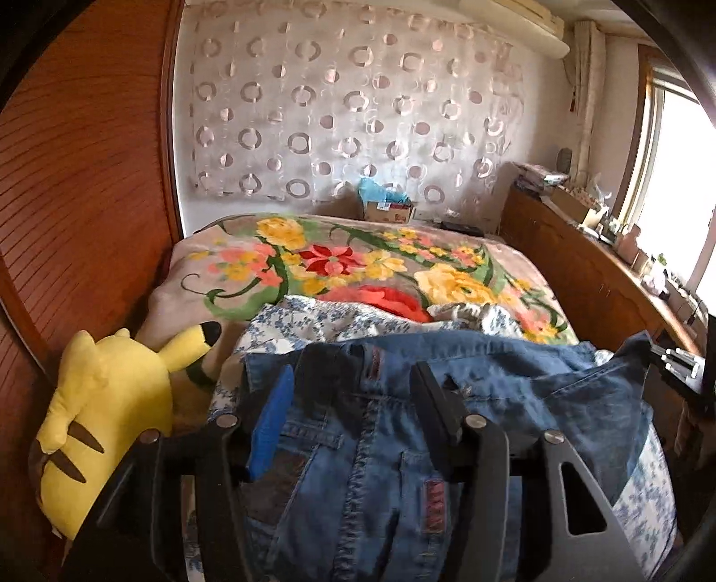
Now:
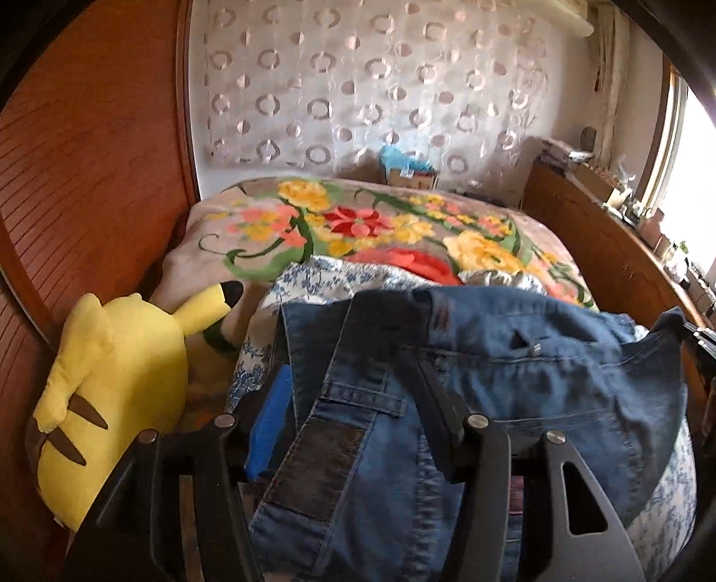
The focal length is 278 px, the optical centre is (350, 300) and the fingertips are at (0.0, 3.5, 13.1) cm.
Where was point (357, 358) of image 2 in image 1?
[304, 401]
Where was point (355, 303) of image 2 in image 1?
[304, 356]
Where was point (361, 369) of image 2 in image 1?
[307, 410]
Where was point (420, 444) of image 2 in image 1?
[353, 471]
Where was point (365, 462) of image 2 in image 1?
[306, 483]
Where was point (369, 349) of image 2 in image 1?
[314, 394]
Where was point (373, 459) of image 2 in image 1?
[313, 481]
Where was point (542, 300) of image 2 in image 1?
[485, 342]
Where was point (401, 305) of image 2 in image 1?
[339, 360]
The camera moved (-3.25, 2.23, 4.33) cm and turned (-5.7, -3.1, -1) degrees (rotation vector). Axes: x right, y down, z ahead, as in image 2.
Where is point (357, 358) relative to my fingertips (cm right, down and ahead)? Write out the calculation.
Match in image 1: (304, 401)
Lens distortion: too large to triangulate
Depth ≈ 19.3 cm
Right of the camera = (x − centre x) × depth ÷ focal length = (357 − 350) × 19.3 ÷ 278 = 0.5 cm
Down from the camera = (y − centre y) × depth ÷ focal length = (358 − 300) × 19.3 ÷ 278 = 4.0 cm
From the fingertips = (right, down, depth) − fingertips = (0.5, 4.0, 19.3) − (0.0, 3.5, 13.1) = (0.5, 0.5, 6.2) cm
Between the fingers? no
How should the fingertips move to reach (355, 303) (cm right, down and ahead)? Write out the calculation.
Match in image 1: (304, 356)
Lens distortion: small
Without the rotation = (304, 356) rotated by (5.7, 3.1, 1) degrees = (319, 327)
Parallax in x = 319 − 355 = -36 px
Pixels from centre = 319 − 350 = -31 px
Depth = (focal length × move right − pixels from centre × move ahead) ÷ parallax = (278 × (-3.25) − (-31) × 4.33) ÷ (-36) = (-903.5 − (-134.23)) ÷ (-36) = -769.27 ÷ (-36) = 21.4 cm
Right of the camera = (x − centre x) × depth ÷ focal length = (355 − 350) × 21.4 ÷ 278 = 0.4 cm
Down from the camera = (y − centre y) × depth ÷ focal length = (303 − 300) × 21.4 ÷ 278 = 0.2 cm
From the fingertips = (right, down, depth) − fingertips = (0.4, 0.2, 21.4) − (0.0, 3.5, 13.1) = (0.4, -3.3, 8.3) cm
Between the fingers? no
